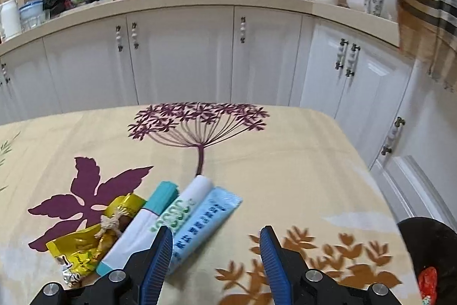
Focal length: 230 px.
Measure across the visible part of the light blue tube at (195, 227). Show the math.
Physical size ~ 1.8 cm
Edge pixels: (187, 220), (207, 238)
Size in pixels = sqrt((207 - 187)**2 + (238 - 220)**2) = 27 px
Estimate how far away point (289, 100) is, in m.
1.056
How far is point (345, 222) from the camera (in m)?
0.164
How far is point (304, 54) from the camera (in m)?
0.882
